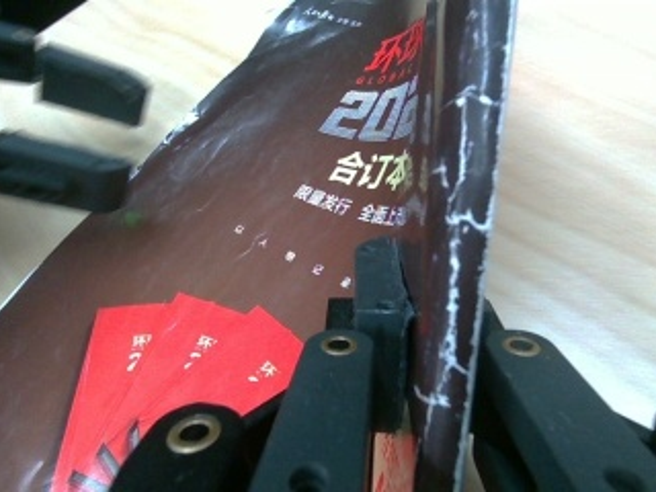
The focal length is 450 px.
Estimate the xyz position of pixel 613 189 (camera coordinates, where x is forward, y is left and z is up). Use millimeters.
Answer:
(130, -88, 17)

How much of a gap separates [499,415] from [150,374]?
0.113 meters

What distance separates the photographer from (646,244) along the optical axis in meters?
0.119

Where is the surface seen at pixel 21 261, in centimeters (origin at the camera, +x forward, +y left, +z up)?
(20.5, 13.4, -0.7)

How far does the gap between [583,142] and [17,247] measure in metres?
0.239

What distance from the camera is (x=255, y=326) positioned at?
0.123 metres

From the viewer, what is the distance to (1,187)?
153mm

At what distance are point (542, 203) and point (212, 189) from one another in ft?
0.395

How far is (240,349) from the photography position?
0.120m

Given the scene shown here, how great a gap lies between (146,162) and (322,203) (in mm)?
110

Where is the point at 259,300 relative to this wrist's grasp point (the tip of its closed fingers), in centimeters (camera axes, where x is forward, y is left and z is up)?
(1.9, 3.7, -0.9)

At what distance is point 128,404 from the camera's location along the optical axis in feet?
0.476

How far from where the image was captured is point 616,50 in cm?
15.8

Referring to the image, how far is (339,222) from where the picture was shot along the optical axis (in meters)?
0.135

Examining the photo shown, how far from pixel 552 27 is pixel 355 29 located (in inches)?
3.24

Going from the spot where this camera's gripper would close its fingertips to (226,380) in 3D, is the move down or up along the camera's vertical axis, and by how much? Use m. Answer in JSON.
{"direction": "down", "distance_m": 0.028}

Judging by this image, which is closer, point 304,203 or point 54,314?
point 304,203

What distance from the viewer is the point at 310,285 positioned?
0.126 metres

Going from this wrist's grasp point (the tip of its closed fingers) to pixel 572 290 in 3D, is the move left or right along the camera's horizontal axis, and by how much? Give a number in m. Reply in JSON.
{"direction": "right", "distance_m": 0.051}

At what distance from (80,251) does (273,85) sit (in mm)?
108

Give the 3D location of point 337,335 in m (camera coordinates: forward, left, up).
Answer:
(0.072, -0.002, -0.014)

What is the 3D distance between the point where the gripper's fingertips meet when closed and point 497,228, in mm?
45

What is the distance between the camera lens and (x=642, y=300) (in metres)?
0.112

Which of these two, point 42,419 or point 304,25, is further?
point 304,25

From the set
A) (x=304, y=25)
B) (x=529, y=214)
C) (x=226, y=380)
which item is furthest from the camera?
(x=304, y=25)

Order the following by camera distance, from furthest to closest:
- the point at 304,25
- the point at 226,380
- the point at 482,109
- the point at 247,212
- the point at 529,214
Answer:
the point at 304,25, the point at 247,212, the point at 529,214, the point at 226,380, the point at 482,109

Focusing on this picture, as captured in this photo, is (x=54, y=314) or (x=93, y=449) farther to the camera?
(x=54, y=314)
